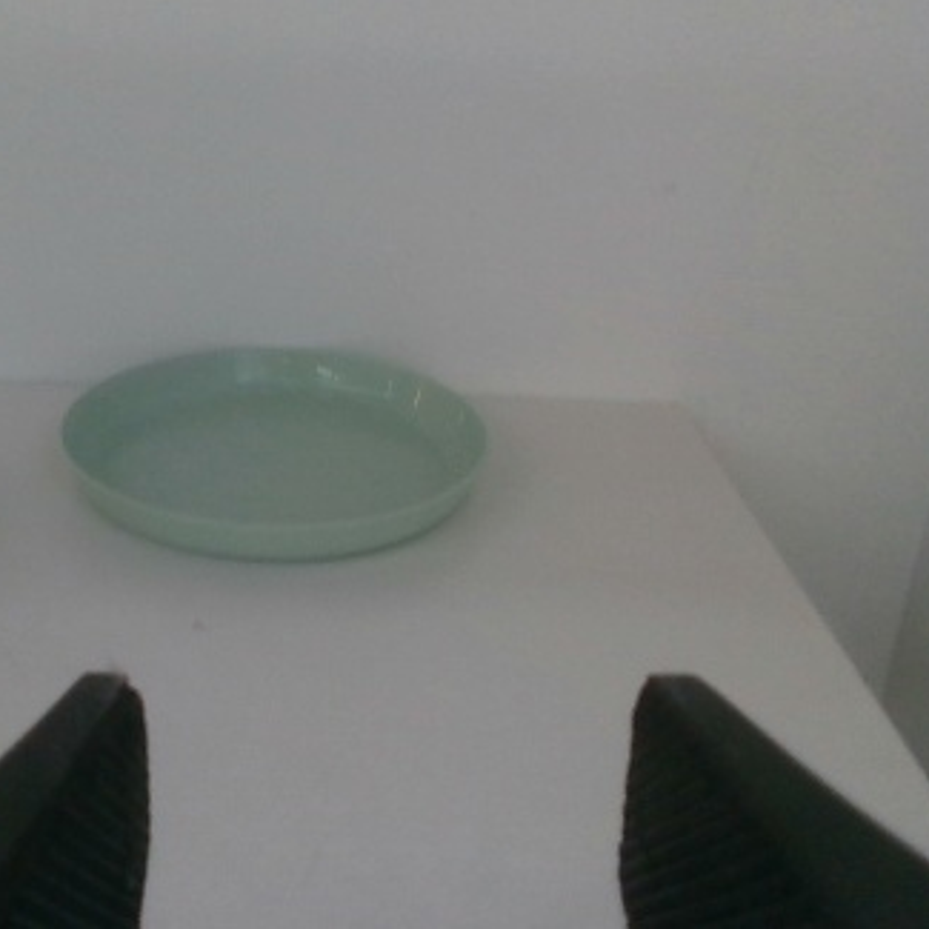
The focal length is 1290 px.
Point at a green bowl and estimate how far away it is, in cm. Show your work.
Position in the image: (261, 455)
Edge pixels: (70, 454), (481, 454)
Span in the image = 481 - 70 = 411 px
Physical span ≈ 18.2 cm
Depth = focal length × physical span / span in the image = 1290 × 18.2 / 411 = 57.1 cm
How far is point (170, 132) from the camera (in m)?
0.613
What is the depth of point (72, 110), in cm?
60.9
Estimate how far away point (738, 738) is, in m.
0.101
